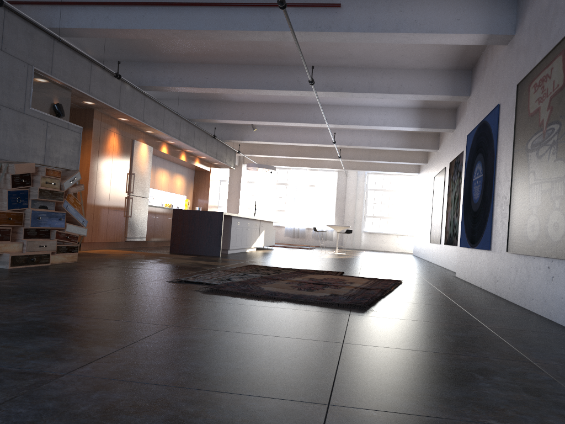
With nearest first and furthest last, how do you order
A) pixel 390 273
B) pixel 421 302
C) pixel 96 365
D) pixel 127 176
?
pixel 96 365
pixel 421 302
pixel 390 273
pixel 127 176

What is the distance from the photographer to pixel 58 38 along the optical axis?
7.26 meters

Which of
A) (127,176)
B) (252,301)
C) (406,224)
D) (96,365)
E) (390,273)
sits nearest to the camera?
(96,365)

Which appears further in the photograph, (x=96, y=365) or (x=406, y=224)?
(x=406, y=224)

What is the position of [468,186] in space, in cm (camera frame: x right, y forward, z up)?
(299, 882, 65)

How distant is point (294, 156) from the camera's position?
18.6 m

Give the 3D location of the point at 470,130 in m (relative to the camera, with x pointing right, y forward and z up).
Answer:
(3.10, 9.04, 1.70)

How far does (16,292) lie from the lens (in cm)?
398

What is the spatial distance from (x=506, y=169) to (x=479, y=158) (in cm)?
166

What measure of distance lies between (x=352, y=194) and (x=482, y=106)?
613 inches

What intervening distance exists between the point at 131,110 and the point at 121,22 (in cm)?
274

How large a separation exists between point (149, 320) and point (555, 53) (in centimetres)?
456

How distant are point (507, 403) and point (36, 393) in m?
1.87

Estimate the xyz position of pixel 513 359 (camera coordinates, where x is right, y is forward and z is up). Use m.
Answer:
(1.24, 2.88, -0.80)

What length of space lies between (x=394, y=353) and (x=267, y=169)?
13846 millimetres

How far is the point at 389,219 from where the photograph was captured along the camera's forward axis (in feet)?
78.3

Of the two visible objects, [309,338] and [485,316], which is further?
[485,316]

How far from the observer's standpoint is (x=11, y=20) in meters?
6.46

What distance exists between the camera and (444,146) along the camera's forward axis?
45.2 ft

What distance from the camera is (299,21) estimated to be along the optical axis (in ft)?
22.6

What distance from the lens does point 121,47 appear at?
31.0 feet

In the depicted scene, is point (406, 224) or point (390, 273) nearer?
point (390, 273)

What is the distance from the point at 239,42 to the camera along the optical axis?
877 centimetres
